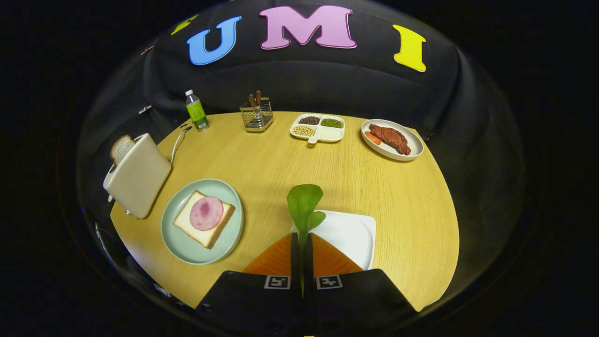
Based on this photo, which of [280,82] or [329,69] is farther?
[280,82]

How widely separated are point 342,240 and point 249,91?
2.299ft

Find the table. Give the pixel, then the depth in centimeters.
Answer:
[374, 187], 30.6 centimeters

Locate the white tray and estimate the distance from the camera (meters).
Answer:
(351,234), 0.223 meters

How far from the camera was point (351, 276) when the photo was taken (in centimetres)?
6.5

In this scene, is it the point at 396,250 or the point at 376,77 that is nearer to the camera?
the point at 396,250

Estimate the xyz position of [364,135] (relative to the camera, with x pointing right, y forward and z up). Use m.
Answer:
(0.169, 0.389, 0.123)

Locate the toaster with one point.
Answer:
[138,175]

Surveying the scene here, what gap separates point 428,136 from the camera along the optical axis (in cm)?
57.9

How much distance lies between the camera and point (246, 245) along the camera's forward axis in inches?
8.82

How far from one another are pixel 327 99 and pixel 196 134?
56.9 centimetres

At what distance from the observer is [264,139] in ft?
1.455

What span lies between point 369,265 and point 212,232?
26.4cm

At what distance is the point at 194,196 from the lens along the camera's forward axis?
261 mm

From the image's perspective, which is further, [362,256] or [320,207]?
[320,207]

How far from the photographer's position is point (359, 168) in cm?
34.7

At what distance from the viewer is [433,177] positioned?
0.312 meters

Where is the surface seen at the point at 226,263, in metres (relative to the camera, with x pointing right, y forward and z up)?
(-0.131, 0.194, -0.173)

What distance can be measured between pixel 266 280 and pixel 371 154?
15.71 inches

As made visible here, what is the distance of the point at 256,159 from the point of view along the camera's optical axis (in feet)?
1.239
